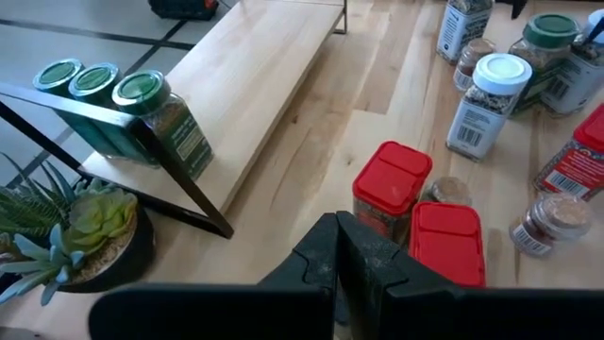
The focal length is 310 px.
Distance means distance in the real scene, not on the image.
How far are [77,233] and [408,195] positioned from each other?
27.9 cm

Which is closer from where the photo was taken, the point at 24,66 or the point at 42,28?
the point at 24,66

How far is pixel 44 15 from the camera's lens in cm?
302.5

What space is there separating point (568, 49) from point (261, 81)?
34.4cm

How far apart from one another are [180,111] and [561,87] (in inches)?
16.26

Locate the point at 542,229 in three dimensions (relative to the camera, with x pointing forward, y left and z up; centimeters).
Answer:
(25.0, -19.7, -4.7)

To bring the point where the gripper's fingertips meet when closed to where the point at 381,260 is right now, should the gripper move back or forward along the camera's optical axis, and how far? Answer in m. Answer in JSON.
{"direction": "back", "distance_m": 0.041}

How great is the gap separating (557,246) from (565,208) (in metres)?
0.040

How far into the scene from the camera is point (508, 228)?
0.975 ft

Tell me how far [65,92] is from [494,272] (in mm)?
420

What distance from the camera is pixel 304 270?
2.50 inches

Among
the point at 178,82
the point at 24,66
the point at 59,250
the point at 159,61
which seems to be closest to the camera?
the point at 59,250

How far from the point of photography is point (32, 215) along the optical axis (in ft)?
0.799

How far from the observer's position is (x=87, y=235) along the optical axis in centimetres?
26.0

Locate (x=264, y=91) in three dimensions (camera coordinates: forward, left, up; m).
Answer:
(0.395, 0.051, 0.106)

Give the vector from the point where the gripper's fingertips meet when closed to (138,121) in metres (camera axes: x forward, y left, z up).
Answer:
(0.066, 0.106, 0.049)

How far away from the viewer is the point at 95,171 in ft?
1.130

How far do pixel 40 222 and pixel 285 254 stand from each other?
0.693 ft

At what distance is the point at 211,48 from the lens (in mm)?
472

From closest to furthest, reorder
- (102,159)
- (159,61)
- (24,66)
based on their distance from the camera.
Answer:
(102,159)
(159,61)
(24,66)

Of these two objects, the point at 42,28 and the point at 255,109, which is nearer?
the point at 255,109

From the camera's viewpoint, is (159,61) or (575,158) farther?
(159,61)

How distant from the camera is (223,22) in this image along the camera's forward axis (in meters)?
0.519

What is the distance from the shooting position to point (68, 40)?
2.667 m

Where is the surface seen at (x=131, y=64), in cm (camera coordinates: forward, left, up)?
(228.2, 129.9, 81.4)

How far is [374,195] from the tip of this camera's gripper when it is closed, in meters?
0.142

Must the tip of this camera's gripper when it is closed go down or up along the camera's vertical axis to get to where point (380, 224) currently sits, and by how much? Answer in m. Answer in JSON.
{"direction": "down", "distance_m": 0.025}
